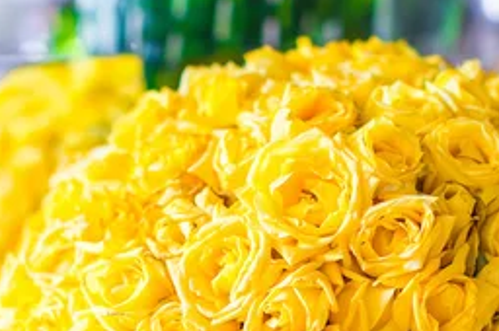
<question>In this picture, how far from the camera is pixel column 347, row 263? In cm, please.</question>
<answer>79.3 centimetres</answer>
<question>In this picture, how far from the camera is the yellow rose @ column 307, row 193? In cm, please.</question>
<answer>80.3 centimetres</answer>
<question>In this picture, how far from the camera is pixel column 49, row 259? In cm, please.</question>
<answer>86.6 centimetres</answer>
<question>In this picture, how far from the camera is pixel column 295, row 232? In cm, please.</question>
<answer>78.7 centimetres</answer>
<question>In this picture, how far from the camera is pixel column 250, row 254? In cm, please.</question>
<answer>79.3 centimetres</answer>
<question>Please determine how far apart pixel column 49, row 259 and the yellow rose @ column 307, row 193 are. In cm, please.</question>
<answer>11.8 centimetres</answer>
